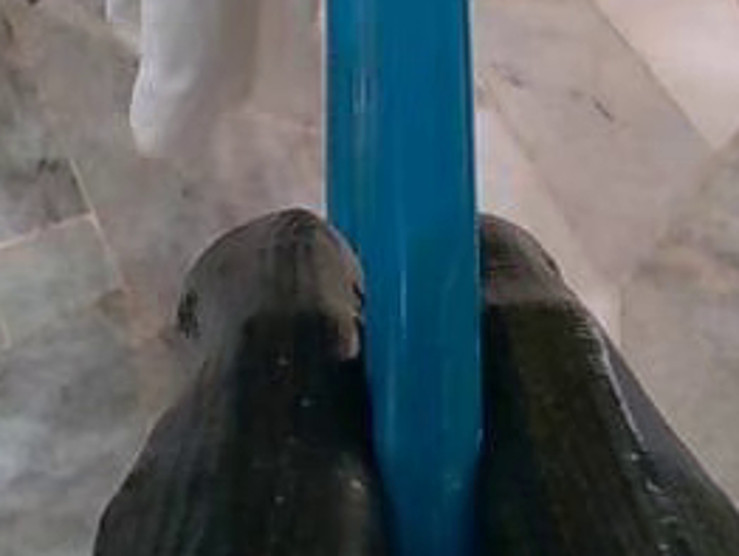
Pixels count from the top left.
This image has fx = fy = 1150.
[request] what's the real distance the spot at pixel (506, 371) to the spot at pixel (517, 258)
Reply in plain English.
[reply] The distance separating the spot at pixel (506, 371) and the spot at pixel (517, 258) is roughly 1.3 cm.
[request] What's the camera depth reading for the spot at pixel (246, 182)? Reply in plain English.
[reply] From the lens, the spot at pixel (246, 182) is about 80.7 cm away.
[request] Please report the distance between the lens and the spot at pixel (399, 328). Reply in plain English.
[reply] The estimated depth of the spot at pixel (399, 328) from the camera is 6.6 cm.
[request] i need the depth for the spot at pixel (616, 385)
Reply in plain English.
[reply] The spot at pixel (616, 385) has a depth from the camera of 7.0 cm.
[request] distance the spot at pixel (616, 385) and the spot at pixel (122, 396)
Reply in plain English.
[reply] A string stretched from the spot at pixel (616, 385) to the spot at pixel (122, 396) would measure 71.5 cm.
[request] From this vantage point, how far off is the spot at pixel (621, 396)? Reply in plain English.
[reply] The spot at pixel (621, 396) appears at a camera distance of 6.9 cm.
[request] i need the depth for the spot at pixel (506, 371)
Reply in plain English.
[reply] The distance from the camera to the spot at pixel (506, 371) is 6.9 cm.
